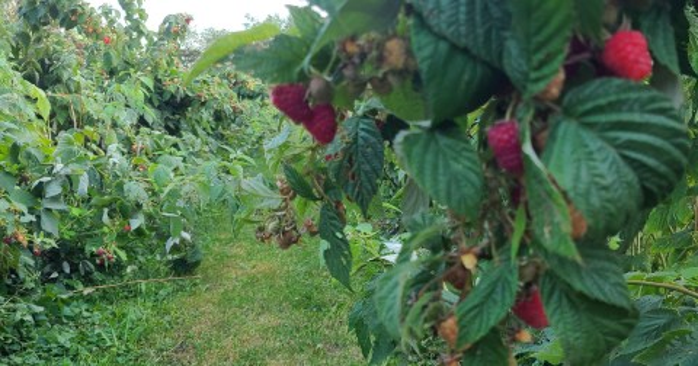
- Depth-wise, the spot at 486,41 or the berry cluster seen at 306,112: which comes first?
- The spot at 486,41
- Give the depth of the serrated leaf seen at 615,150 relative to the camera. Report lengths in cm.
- Roughly 47.8 centimeters
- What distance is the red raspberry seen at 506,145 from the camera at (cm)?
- Roughly 48.2 centimeters
